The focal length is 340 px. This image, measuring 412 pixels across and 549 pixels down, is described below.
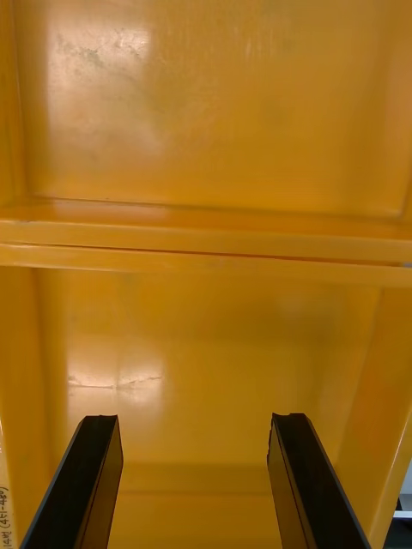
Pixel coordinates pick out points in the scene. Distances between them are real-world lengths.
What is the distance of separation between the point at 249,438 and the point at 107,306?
0.648 ft

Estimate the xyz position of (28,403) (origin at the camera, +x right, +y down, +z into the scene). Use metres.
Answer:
(-0.145, 0.118, 0.287)

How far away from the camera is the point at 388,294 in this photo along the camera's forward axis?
0.951 feet

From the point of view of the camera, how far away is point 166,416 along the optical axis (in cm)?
32.7

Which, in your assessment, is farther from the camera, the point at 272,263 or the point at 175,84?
the point at 175,84

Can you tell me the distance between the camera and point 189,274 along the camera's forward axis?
0.722 feet

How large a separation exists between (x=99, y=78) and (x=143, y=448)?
333mm

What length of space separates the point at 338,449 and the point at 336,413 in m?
0.047

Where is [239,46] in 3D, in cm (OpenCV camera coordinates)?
(2.9, -15.4, 23.5)

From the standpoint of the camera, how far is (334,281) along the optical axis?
0.223m

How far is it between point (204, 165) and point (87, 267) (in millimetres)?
117

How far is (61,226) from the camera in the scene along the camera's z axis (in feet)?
0.673

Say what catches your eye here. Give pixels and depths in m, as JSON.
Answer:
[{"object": "bin wall", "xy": [207, 240], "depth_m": 0.212}]

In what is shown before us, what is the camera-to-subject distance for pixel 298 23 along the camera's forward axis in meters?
0.232

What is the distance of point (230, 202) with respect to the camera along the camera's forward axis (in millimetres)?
267

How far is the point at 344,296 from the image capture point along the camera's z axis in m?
0.296

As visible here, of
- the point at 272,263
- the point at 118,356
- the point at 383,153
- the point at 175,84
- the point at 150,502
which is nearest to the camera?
the point at 272,263

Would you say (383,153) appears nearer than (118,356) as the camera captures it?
Yes
